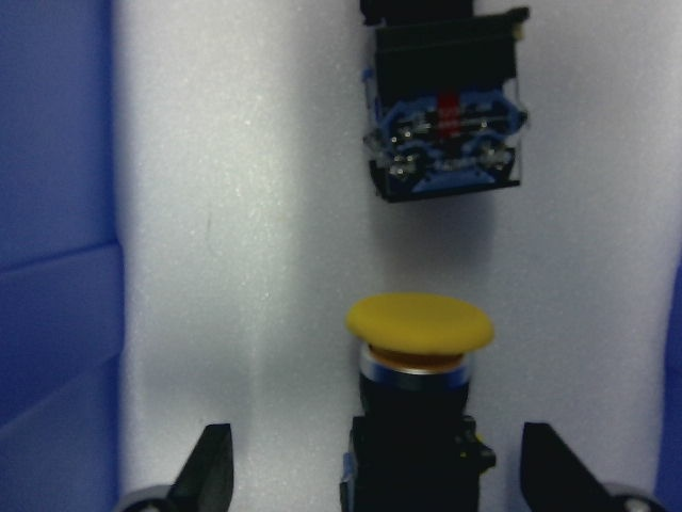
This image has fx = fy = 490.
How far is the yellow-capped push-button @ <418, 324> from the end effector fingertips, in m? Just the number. 0.05
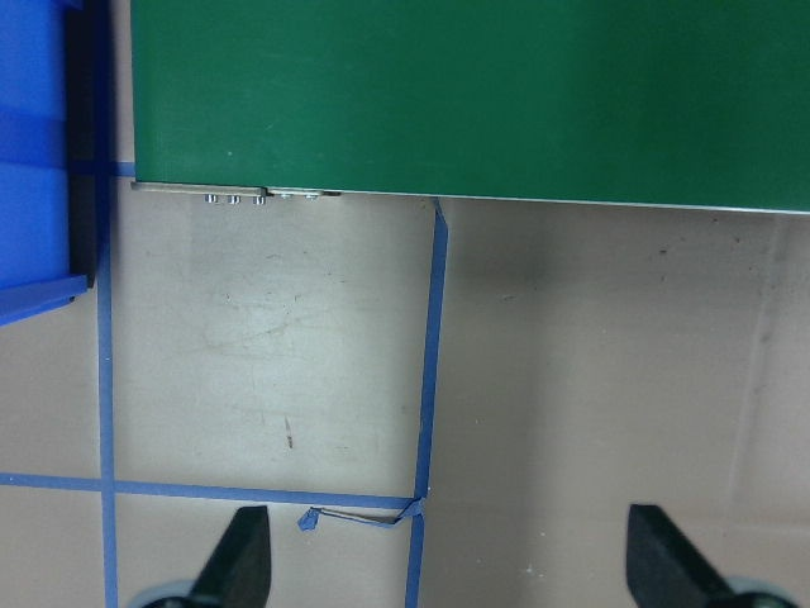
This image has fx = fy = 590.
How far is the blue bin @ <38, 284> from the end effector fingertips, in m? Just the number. 0.33
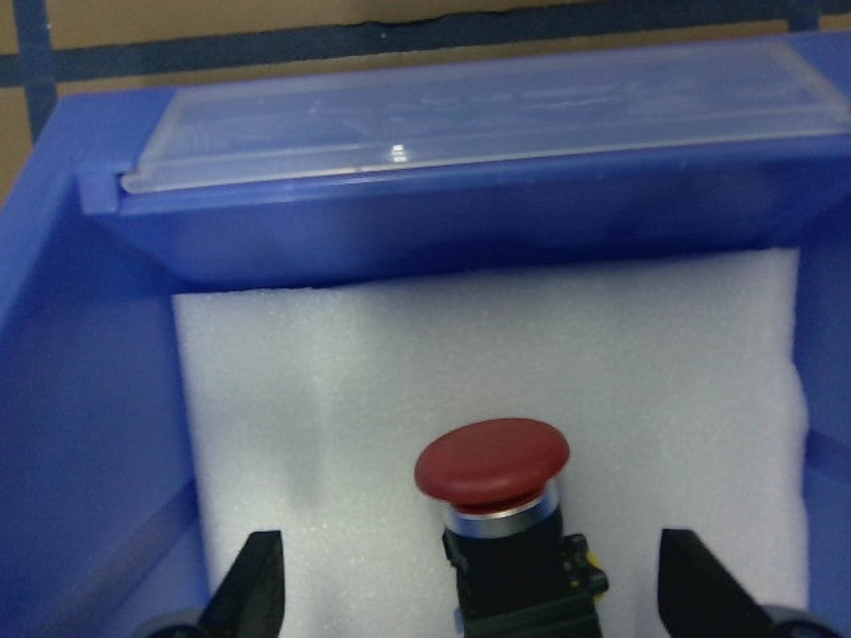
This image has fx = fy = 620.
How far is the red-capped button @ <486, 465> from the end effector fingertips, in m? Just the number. 0.03
